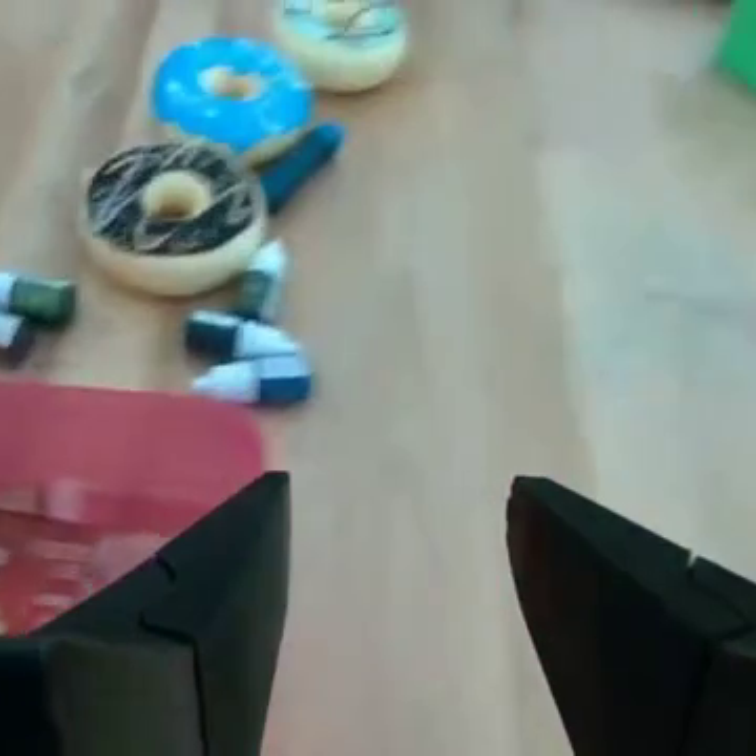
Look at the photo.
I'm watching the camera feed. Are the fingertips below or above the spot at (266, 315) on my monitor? The fingertips appear below the spot at (266, 315) in the image.
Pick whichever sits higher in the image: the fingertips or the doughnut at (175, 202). The doughnut at (175, 202) is higher in the image.
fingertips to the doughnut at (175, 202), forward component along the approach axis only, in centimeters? 22.2 centimeters in the pointing direction.
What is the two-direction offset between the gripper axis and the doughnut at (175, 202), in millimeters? It's 82 millimeters to the left and 23 millimeters up.
